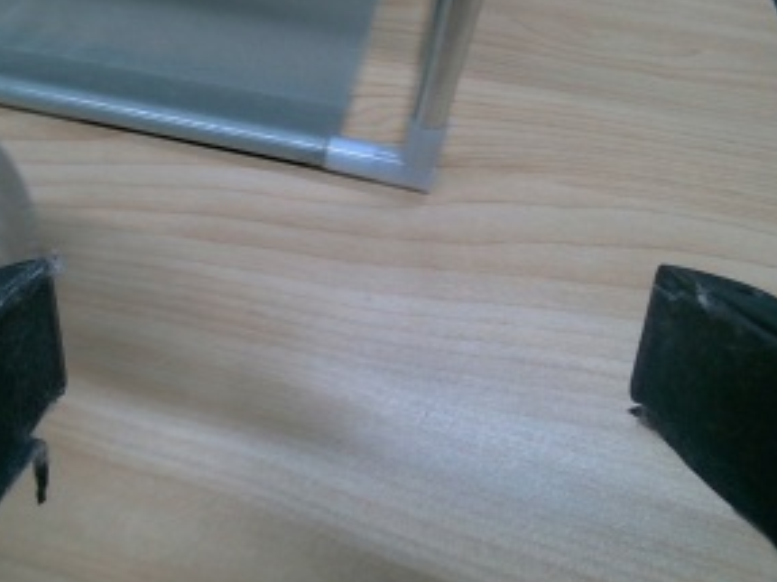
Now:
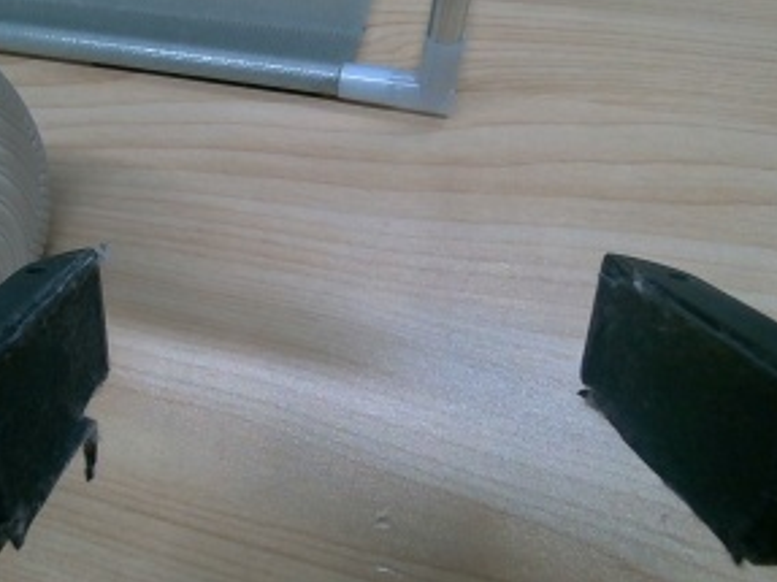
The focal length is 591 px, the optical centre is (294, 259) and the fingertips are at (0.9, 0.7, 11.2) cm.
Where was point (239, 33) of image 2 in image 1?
[228, 99]
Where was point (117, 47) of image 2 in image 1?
[108, 107]
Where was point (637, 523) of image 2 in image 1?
out of view
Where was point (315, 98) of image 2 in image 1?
[300, 167]
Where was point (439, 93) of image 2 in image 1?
[422, 170]
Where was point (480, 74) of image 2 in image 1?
[458, 151]
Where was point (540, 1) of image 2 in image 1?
[514, 81]
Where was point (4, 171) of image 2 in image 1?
out of view
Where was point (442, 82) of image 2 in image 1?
[425, 161]
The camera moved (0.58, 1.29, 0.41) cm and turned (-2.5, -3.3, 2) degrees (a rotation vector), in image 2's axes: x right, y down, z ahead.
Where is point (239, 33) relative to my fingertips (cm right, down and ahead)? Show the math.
Same point in image 1: (228, 99)
Lens distortion: small
Without the rotation = (228, 99) rotated by (2.5, 3.3, -2) degrees = (256, 74)
Parallax in y = 74 − 33 = 41 px
Pixels from centre = 74 − 259 = -185 px
Depth = (focal length × move down − pixels from centre × move ahead) / parallax = (591 × 1.29 − (-185) × 0.41) / 41 = (762.39 − (-75.85)) / 41 = 838.24 / 41 = 20.4 cm
Right of the camera = (x − centre x) × depth / focal length = (239 − 294) × 20.4 / 591 = -1.9 cm
Down from the camera = (y − centre y) × depth / focal length = (33 − 259) × 20.4 / 591 = -7.8 cm
From the fingertips = (right, down, depth) − fingertips = (-1.9, -7.8, 20.4) − (0.9, 0.7, 11.2) = (-2.8, -8.5, 9.2) cm
Would the fingertips close on that exact spot? no
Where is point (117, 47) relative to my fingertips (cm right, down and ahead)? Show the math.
Same point in image 1: (108, 107)
Lens distortion: small
Without the rotation = (108, 107) rotated by (2.5, 3.3, -2) degrees = (137, 88)
Parallax in y = 88 − 47 = 41 px
Pixels from centre = 88 − 259 = -171 px
Depth = (focal length × move down − pixels from centre × move ahead) / parallax = (591 × 1.29 − (-171) × 0.41) / 41 = (762.39 − (-70.11)) / 41 = 832.5 / 41 = 20.3 cm
Right of the camera = (x − centre x) × depth / focal length = (117 − 294) × 20.3 / 591 = -6.1 cm
Down from the camera = (y − centre y) × depth / focal length = (47 − 259) × 20.3 / 591 = -7.3 cm
From the fingertips = (right, down, depth) − fingertips = (-6.1, -7.3, 20.3) − (0.9, 0.7, 11.2) = (-7.0, -8.0, 9.1) cm
Would the fingertips close on that exact spot? no
